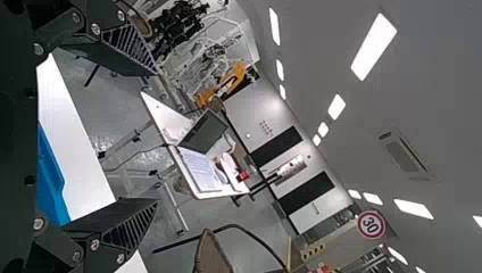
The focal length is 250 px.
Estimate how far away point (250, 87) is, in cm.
848.2
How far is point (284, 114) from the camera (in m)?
8.746
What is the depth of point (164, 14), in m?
2.972
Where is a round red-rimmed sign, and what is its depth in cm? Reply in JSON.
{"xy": [372, 225], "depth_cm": 426.8}
